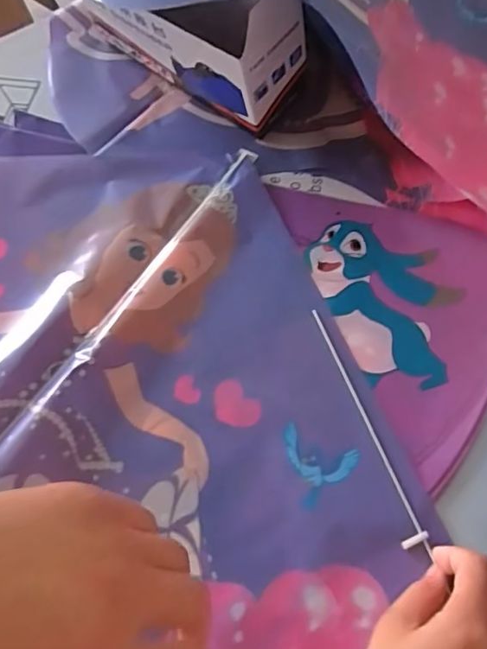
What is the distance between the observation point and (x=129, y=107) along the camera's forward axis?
540 millimetres

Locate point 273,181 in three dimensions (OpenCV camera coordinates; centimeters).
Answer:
(2.8, -12.9, 49.7)

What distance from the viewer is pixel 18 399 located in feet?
1.408

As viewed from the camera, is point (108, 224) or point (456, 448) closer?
point (456, 448)

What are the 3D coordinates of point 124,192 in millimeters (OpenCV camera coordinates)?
(-103, -118, 504)

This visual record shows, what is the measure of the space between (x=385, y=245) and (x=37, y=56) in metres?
0.405

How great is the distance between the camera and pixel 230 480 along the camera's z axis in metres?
0.400

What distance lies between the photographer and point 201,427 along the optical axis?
0.417m

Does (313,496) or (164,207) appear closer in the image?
(313,496)

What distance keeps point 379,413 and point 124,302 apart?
0.211 m

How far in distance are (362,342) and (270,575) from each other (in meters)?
0.168

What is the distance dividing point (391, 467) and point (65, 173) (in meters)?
0.370

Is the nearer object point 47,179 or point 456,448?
point 456,448

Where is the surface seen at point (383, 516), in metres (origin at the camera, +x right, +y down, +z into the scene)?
(0.093, 0.124, 0.378)

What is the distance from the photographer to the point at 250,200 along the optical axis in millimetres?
491

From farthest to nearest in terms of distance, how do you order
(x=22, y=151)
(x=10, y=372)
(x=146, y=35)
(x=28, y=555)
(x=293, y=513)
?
(x=22, y=151) > (x=146, y=35) > (x=10, y=372) > (x=293, y=513) > (x=28, y=555)

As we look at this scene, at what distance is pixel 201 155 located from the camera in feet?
1.690

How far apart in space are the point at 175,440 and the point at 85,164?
26.4 cm

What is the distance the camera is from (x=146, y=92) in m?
0.546

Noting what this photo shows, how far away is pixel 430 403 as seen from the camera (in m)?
0.402

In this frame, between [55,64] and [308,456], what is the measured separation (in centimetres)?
46.0

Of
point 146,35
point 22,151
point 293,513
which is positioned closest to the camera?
point 293,513

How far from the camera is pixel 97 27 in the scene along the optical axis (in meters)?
0.571
